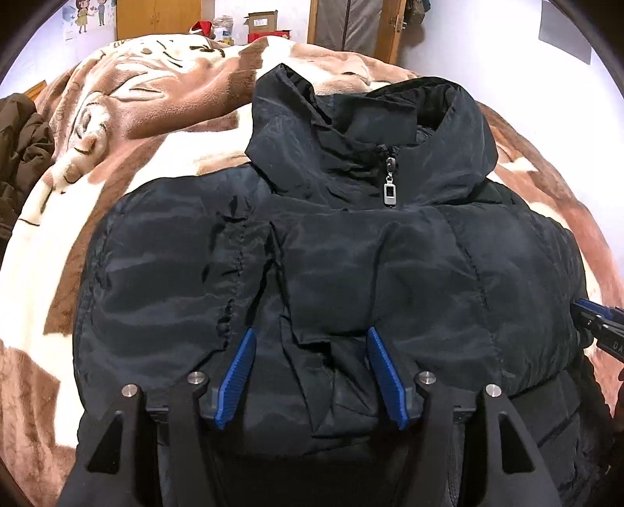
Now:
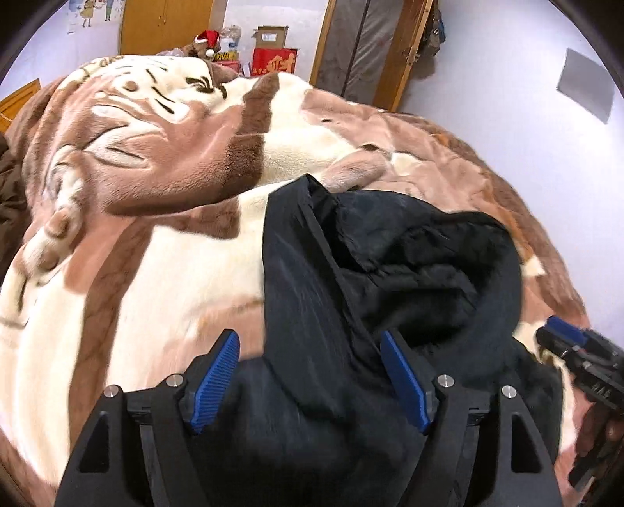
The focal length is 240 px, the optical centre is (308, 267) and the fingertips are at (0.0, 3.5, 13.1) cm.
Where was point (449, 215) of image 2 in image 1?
[405, 84]
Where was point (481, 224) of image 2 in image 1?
[434, 85]
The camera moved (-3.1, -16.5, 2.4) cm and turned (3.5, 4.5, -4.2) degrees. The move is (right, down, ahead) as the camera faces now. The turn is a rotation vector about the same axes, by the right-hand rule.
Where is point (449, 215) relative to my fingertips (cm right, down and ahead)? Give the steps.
Same point in image 1: (405, 84)
Lens distortion: too large to triangulate
Estimated depth ≈ 23.4 cm
Right of the camera ≈ 16.1 cm
Down from the camera ≈ -5.9 cm
Offset = (right, down, depth) - fingertips = (16.1, -5.9, 23.4) - (0.0, 3.5, 13.1) = (16.1, -9.4, 10.3) cm
If I closed now, would that point be between the fingertips? no
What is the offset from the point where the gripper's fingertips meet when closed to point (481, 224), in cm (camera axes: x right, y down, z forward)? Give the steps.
Same point in image 1: (434, 85)
Lens distortion: too large to triangulate
Estimated depth ≈ 21.6 cm
Right of the camera ≈ 19.5 cm
Down from the camera ≈ -4.9 cm
Offset = (right, down, depth) - fingertips = (19.5, -4.9, 21.6) - (0.0, 3.5, 13.1) = (19.5, -8.4, 8.5) cm
If I closed now, would that point be between the fingertips? no
